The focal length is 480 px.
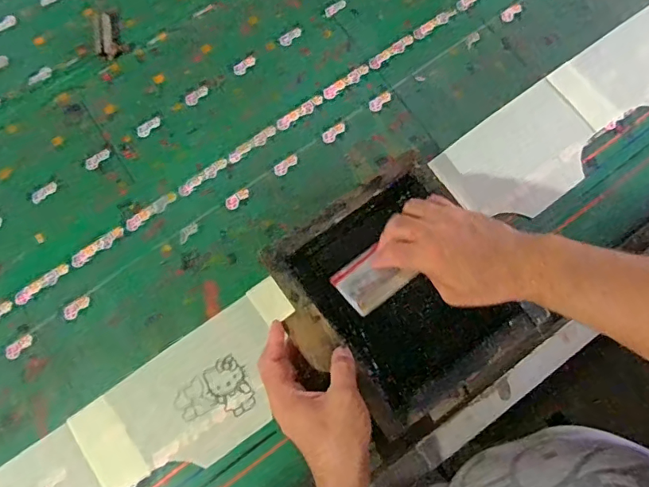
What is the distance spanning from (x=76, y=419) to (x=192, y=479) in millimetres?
152

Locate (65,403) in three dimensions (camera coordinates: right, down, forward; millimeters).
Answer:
(-303, 188, 569)

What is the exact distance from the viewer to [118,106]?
25.59 inches

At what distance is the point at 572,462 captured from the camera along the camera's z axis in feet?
1.281

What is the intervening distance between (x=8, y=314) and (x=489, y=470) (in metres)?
0.569

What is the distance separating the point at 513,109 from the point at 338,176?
24.6 centimetres

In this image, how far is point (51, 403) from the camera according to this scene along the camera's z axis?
0.569 meters

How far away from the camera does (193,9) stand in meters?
0.685

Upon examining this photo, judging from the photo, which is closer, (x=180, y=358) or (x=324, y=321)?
(x=324, y=321)

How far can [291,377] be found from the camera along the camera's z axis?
503 millimetres

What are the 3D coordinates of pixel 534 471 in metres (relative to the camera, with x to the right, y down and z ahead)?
(0.179, 0.194, 0.401)

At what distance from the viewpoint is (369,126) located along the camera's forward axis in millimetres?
630

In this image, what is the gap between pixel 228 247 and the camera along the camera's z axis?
23.80 inches

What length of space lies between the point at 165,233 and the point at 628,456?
0.531 m

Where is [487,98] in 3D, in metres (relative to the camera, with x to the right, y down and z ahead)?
(0.221, -0.197, 0.641)

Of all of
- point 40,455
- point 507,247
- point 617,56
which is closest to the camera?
point 507,247

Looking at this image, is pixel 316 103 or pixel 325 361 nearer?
pixel 325 361

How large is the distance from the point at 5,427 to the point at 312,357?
1.229ft

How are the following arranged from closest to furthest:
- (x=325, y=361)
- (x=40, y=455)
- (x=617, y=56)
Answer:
(x=325, y=361)
(x=40, y=455)
(x=617, y=56)

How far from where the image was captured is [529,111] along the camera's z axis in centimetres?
62.1

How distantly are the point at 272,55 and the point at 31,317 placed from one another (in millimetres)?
455

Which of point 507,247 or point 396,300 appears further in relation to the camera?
point 396,300

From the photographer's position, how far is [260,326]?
1.870ft
